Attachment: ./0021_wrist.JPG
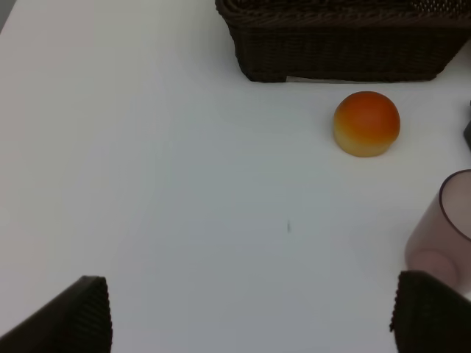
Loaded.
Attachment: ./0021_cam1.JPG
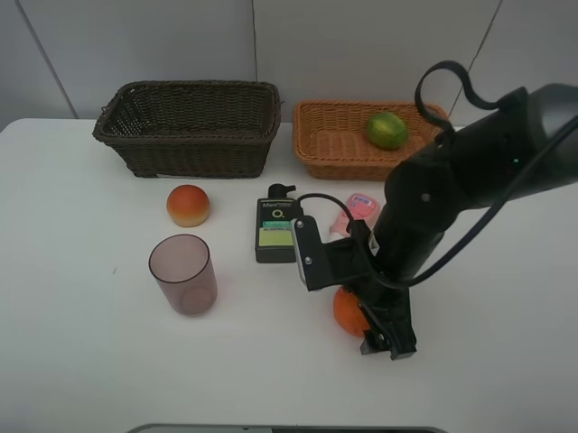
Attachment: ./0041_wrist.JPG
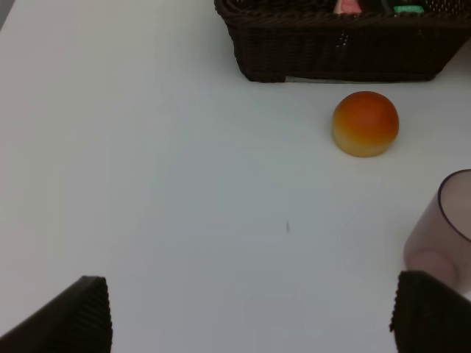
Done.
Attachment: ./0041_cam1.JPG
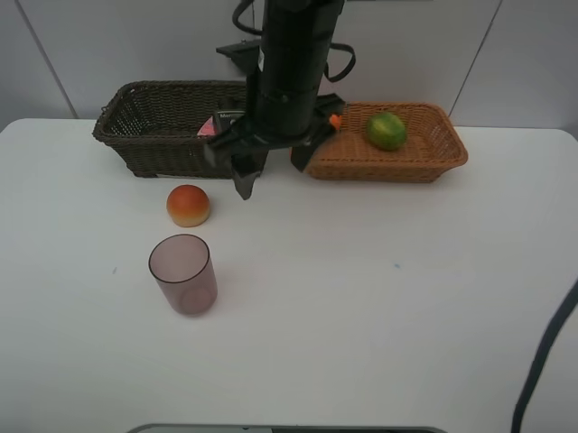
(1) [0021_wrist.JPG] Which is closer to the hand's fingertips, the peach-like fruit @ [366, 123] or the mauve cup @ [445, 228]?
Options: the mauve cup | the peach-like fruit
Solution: the mauve cup
